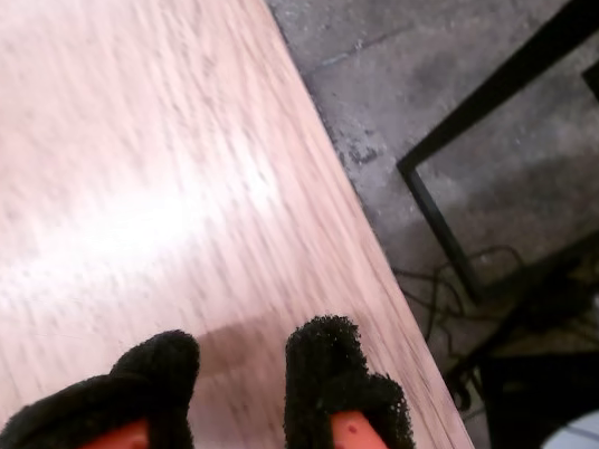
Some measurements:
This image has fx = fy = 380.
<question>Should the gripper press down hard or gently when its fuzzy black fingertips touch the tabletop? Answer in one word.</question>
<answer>Gently</answer>
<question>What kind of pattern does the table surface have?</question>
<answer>It has a light wood grain with short, darker streaks.</answer>
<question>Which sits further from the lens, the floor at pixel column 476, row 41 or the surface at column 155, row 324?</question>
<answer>The floor at pixel column 476, row 41</answer>
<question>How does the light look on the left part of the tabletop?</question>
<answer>Bright, washed-out glare</answer>
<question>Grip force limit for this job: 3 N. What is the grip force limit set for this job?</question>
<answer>3 N</answer>
